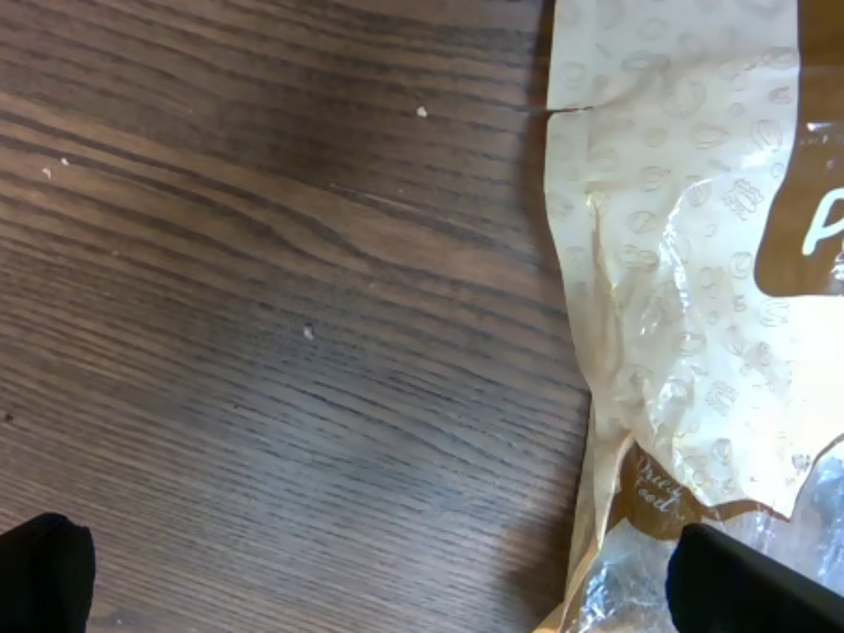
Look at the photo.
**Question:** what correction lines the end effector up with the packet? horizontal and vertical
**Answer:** 2.9 in to the right / 2.3 in up.

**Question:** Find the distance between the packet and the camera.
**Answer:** Approx. 4.4 in.

